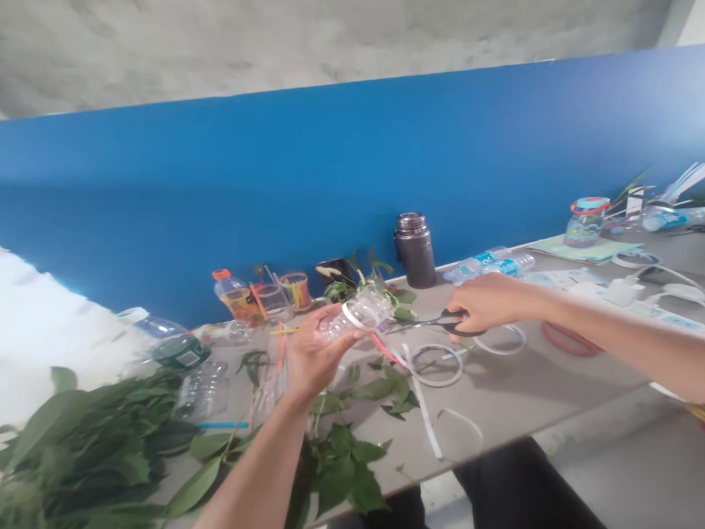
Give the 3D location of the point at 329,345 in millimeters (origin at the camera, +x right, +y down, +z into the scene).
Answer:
(-27, 139, 305)

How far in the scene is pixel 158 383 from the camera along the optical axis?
1.571 ft

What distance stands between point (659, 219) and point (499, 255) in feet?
1.759

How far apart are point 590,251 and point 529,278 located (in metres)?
0.230

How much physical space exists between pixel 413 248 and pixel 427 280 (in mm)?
133

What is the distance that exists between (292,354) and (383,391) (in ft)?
0.590

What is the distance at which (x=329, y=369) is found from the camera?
0.971 ft

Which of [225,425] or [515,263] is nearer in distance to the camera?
[225,425]

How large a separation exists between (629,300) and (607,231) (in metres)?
0.489

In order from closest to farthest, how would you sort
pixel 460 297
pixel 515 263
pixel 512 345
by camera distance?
pixel 460 297 < pixel 512 345 < pixel 515 263

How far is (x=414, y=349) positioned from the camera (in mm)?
426

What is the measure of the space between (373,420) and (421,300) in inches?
12.98

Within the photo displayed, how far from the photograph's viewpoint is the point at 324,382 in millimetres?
295

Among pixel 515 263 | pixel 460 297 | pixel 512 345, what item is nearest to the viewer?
pixel 460 297

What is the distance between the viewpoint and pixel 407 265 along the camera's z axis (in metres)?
0.598

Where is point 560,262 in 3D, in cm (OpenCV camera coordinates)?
(59.6, -0.9, 58.8)

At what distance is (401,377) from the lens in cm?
38.6

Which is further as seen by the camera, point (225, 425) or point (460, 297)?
point (225, 425)

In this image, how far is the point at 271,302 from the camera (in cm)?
63.7

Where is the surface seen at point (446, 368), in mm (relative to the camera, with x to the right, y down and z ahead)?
(160, 235, 377)

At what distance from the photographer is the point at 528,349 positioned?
0.370 m

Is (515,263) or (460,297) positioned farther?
(515,263)

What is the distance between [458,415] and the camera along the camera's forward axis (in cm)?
30.8
